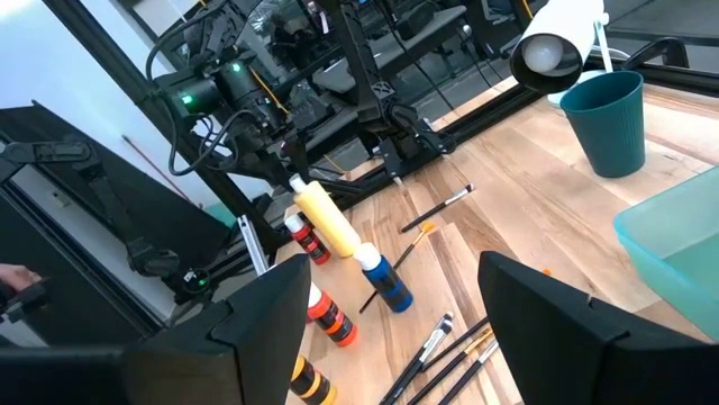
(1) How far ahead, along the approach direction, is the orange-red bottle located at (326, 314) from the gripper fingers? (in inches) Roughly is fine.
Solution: 11 in
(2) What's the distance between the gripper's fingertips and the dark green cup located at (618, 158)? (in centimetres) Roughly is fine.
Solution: 43 cm
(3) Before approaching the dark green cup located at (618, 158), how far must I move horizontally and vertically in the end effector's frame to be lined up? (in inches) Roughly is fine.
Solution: right: 11 in, down: 2 in
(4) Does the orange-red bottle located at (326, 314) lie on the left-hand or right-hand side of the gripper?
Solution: left
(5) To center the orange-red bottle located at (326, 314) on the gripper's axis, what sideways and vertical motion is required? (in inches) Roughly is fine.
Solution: left: 2 in, down: 9 in
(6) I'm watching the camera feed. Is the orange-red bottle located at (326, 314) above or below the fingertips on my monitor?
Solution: below
